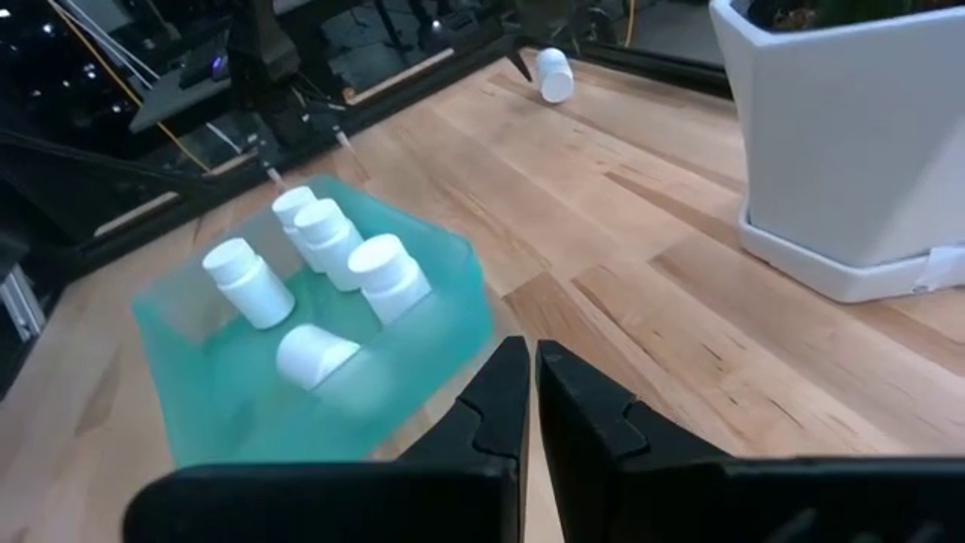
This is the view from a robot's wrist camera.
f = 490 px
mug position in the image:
Not visible.
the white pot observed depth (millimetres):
201
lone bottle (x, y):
column 552, row 74
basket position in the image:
column 453, row 287
